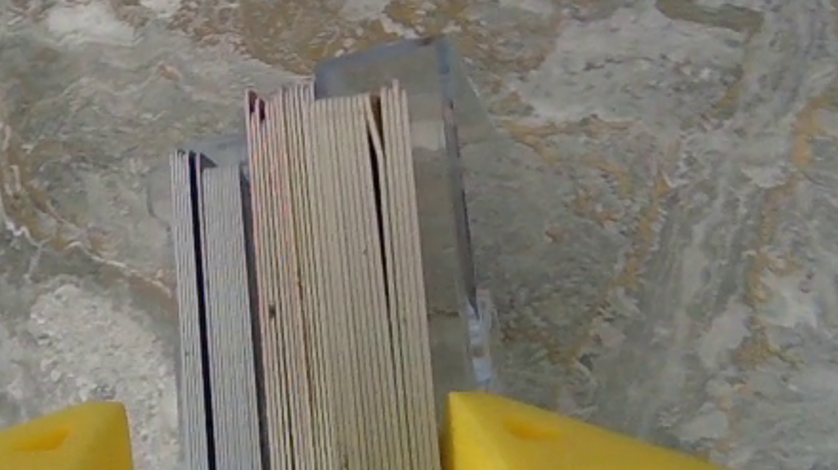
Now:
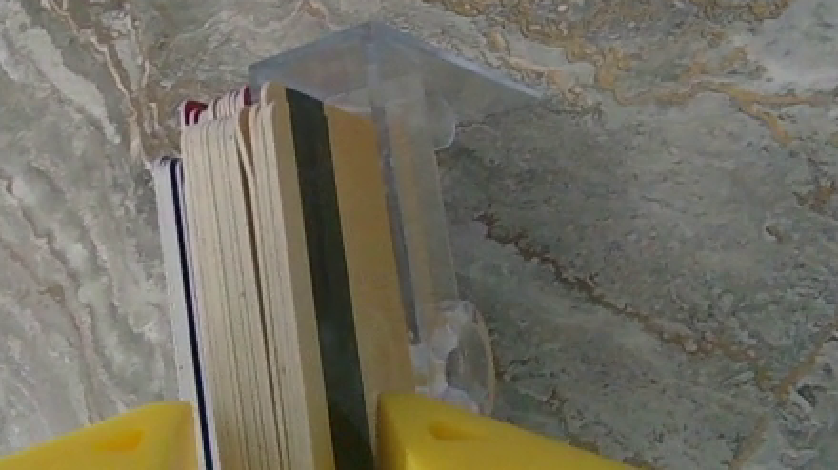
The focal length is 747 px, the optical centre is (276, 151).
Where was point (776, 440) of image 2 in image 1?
[567, 403]
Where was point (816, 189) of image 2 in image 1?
[576, 198]
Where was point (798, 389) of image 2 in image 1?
[579, 358]
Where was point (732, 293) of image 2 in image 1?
[525, 287]
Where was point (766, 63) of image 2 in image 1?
[533, 103]
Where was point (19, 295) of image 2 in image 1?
out of view
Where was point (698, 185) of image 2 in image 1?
[493, 202]
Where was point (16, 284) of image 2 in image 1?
out of view
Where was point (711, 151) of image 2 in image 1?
[500, 174]
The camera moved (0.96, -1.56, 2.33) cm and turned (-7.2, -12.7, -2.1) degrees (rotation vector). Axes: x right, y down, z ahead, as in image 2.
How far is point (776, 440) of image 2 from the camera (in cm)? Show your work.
In image 1: (567, 403)
Lens distortion: small
Corrected for the turn = (567, 403) rotated by (7.2, 12.7, 2.1) degrees = (755, 339)
Disparity in y = 339 - 440 = -101 px
Pixels from centre = 339 - 151 = 188 px
Depth = (focal length * move down - pixels from centre * move ahead) / disparity = (747 * (-1.56) - 188 * 2.33) / (-101) = (-1165.32 - 438.04) / (-101) = -1603.36 / (-101) = 15.9 cm
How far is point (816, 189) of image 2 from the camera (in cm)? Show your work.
In image 1: (576, 198)
Lens distortion: small
Corrected for the turn = (576, 198) rotated by (7.2, 12.7, 2.1) degrees = (790, 119)
Disparity in y = 119 - 189 = -70 px
Pixels from centre = 119 - 151 = -32 px
Depth = (focal length * move down - pixels from centre * move ahead) / disparity = (747 * (-1.56) - (-32) * 2.33) / (-70) = (-1165.32 - (-74.56)) / (-70) = -1090.76 / (-70) = 15.6 cm
